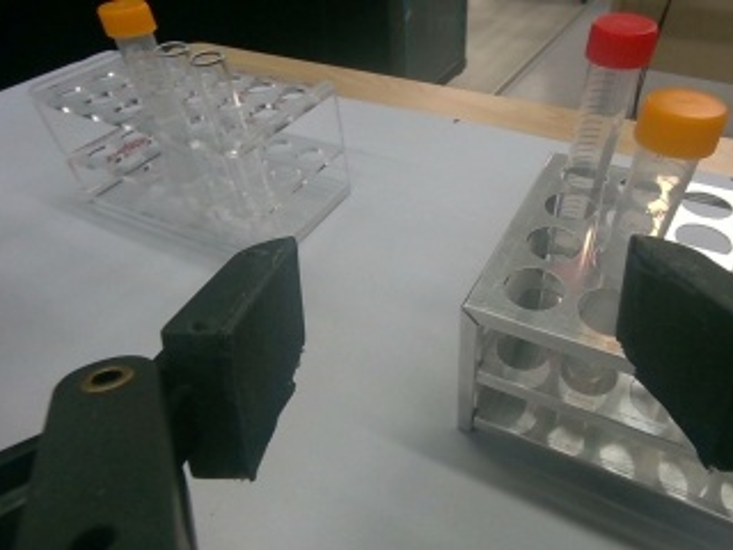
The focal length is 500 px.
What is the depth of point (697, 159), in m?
0.128
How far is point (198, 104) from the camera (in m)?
0.263
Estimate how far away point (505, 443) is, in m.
0.198
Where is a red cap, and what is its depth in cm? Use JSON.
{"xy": [624, 37], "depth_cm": 15.3}
